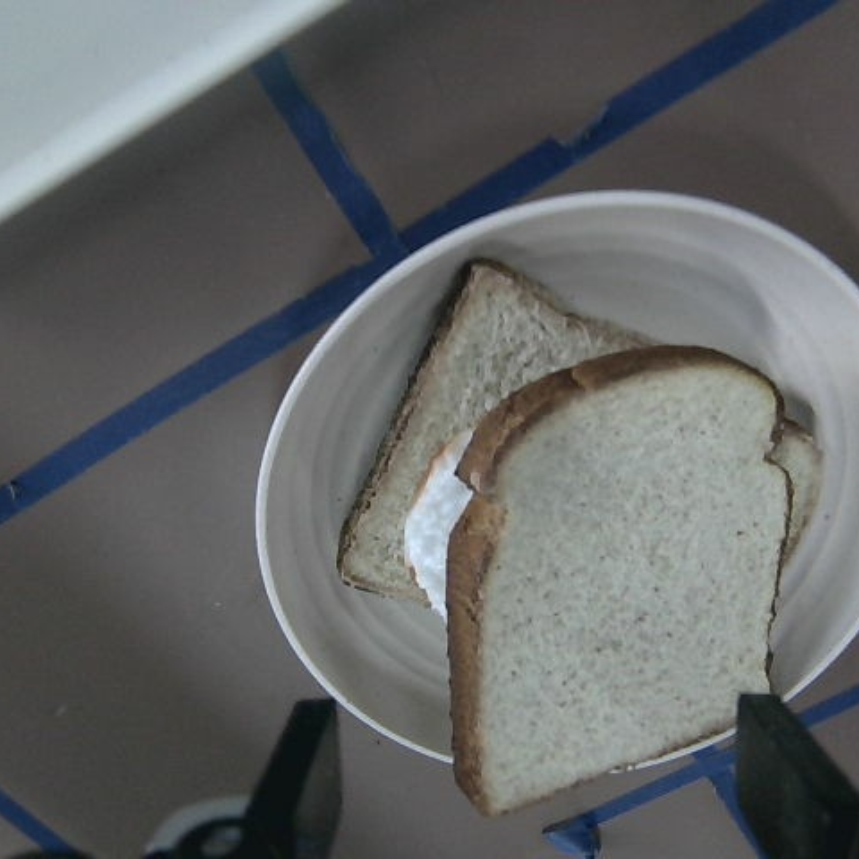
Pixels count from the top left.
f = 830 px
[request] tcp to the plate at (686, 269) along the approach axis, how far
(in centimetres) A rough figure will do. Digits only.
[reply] 8
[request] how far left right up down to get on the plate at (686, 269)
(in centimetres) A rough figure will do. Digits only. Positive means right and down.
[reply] [5, -9]
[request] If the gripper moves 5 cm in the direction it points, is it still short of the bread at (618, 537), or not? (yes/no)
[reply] Yes
